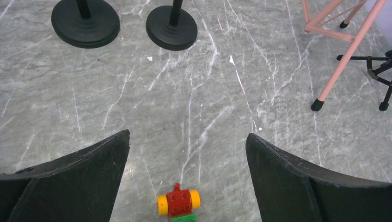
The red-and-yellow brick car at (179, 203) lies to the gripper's left.
